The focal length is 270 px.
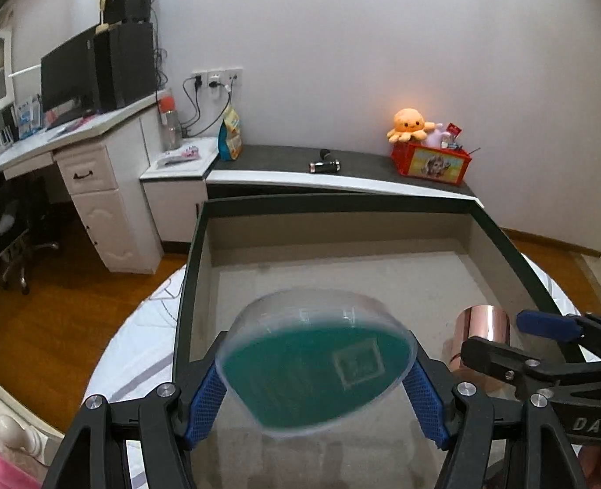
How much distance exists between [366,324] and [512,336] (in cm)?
20.9

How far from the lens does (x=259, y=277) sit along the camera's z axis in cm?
22.8

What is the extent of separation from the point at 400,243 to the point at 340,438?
193mm

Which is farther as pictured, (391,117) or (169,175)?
(391,117)

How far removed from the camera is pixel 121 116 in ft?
2.442

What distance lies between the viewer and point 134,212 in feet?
3.138

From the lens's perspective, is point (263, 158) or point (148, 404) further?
point (263, 158)

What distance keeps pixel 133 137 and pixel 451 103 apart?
141.4 centimetres

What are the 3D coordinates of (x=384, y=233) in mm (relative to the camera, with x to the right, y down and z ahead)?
(82, -11, 258)

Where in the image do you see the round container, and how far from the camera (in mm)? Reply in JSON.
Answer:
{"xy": [320, 362], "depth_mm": 80}

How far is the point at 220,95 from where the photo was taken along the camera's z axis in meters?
1.073

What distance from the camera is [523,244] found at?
1469mm

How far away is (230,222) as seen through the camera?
0.742ft

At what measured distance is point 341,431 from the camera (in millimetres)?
136

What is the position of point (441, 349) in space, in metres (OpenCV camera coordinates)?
(0.111, 0.081, 0.180)

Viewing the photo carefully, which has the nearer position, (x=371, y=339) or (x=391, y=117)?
(x=371, y=339)

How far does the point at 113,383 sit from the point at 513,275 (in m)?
0.354

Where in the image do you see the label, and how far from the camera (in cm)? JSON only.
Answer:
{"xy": [359, 362], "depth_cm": 8.1}

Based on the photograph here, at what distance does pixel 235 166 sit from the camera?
1.059 m
